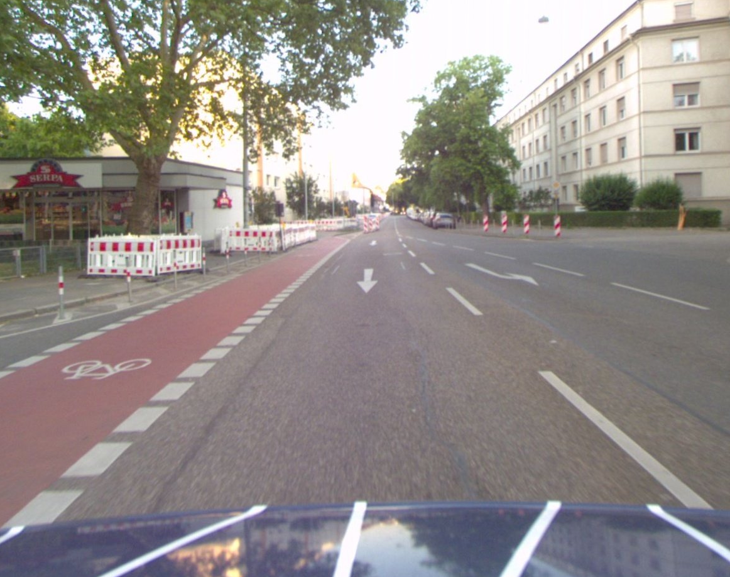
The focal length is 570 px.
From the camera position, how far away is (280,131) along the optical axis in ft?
101

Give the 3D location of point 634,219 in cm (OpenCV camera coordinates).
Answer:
(1575, -413, 3323)

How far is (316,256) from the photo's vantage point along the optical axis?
2379 centimetres

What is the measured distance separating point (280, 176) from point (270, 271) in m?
48.8

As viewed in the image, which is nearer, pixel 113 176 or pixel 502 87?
pixel 113 176

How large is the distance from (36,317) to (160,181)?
40.8 ft

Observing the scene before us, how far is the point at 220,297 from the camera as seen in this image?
12479mm

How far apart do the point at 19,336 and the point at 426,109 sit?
1943 inches

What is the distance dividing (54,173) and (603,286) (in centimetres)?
2113

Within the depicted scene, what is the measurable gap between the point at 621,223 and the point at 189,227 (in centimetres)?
2475

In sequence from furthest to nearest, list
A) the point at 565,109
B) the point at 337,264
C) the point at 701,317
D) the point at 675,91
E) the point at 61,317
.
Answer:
the point at 565,109 > the point at 675,91 > the point at 337,264 > the point at 61,317 > the point at 701,317

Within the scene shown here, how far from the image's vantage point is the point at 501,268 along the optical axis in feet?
50.1

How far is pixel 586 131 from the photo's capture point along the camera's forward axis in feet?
164

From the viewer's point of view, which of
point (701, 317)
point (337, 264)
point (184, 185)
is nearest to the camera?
point (701, 317)

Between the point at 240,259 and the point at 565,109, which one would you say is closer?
the point at 240,259

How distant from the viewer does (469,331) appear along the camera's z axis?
25.8 ft

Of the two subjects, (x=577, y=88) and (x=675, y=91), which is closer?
(x=675, y=91)

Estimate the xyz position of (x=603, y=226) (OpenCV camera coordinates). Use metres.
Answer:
(14.56, -3.87, 34.77)

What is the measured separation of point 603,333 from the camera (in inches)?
297

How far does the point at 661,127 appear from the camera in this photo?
37.8 m

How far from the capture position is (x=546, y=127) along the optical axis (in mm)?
62669

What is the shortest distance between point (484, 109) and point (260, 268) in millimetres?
39196

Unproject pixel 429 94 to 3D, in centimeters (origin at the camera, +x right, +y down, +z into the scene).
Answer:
(615, -1843, 5241)
